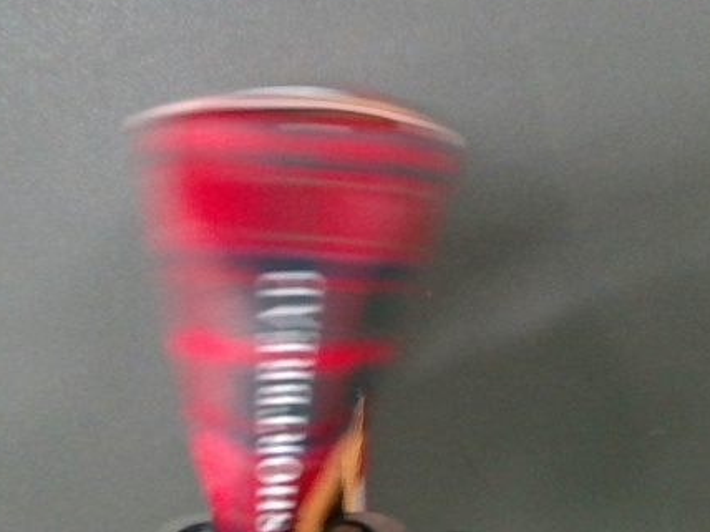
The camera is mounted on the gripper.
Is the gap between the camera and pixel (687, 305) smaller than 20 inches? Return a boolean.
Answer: True
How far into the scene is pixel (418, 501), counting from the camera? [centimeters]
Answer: About 22.6 centimeters.
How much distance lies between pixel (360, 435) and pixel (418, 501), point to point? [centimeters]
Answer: About 3.4 centimeters.
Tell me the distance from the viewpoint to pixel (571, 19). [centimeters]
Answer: About 18.9 centimeters.
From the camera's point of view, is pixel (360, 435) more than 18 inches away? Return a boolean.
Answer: False
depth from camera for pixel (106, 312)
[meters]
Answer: About 0.200 meters.
